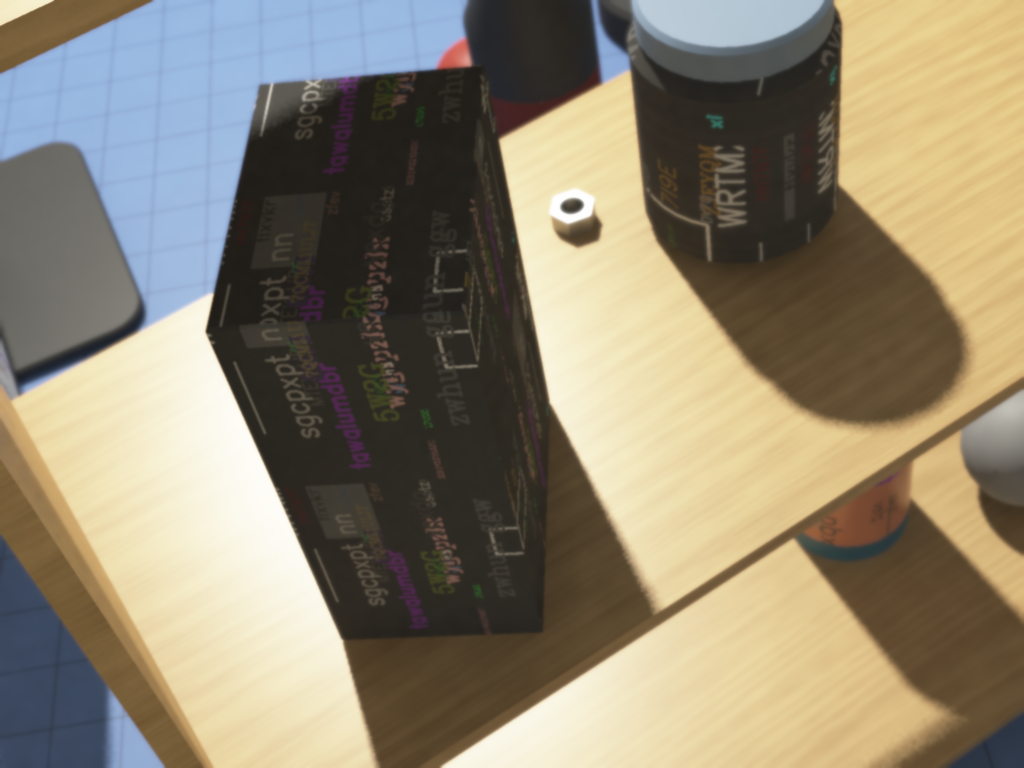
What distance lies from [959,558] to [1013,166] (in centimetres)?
29.1

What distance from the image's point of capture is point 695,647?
2.684 feet

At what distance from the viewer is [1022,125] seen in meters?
0.62

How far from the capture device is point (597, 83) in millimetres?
918

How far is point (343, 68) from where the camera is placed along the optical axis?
1.19 m

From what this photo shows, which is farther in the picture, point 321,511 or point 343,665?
point 343,665

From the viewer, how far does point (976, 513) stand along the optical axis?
846mm

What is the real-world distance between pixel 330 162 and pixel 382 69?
2.545 feet

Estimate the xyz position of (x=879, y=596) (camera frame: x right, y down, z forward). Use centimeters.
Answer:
(19.5, 11.3, 82.2)

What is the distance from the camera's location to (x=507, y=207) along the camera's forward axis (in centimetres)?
47.5

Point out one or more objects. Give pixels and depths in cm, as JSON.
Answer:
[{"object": "box", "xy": [390, 351], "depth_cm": 39.5}]

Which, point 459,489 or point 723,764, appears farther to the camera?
point 723,764

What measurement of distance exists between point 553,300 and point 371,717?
18.2 centimetres

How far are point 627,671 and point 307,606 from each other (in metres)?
0.33

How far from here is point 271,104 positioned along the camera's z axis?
44.4cm

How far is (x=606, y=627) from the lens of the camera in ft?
1.64

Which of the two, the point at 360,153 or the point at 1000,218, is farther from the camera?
the point at 1000,218

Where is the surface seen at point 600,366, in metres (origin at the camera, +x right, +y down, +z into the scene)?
(0.032, -0.006, 0.569)
